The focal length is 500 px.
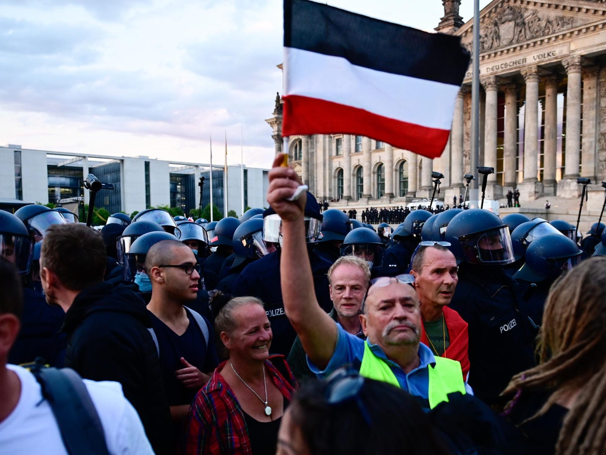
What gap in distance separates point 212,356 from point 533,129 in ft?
104

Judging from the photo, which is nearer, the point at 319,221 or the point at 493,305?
the point at 493,305

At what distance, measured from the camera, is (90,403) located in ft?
5.14

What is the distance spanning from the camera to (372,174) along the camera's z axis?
4718cm

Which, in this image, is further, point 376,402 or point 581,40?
point 581,40

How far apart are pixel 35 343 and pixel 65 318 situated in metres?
0.53

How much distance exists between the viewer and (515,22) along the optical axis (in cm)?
3114

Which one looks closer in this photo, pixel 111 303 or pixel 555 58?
pixel 111 303

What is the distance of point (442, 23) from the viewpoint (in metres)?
36.6

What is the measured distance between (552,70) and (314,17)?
34.1m

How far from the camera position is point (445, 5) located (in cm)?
3696

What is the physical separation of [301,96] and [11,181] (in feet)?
232

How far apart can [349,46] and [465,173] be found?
34.5 meters

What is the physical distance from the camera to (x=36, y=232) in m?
6.21

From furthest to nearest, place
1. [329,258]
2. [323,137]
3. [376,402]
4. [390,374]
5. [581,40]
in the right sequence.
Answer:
1. [323,137]
2. [581,40]
3. [329,258]
4. [390,374]
5. [376,402]

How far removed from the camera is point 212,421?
2574mm

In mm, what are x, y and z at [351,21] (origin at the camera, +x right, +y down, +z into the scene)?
(260, -1085, 2620)

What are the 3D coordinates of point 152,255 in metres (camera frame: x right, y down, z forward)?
(-0.99, 0.18, 3.32)

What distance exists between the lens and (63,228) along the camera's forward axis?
2.61 metres

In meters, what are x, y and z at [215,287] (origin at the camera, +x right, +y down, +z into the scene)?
(-0.96, 0.67, 5.55)

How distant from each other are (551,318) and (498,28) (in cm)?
3519

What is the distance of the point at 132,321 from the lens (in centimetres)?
242

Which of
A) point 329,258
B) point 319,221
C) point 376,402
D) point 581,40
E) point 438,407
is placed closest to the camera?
point 376,402
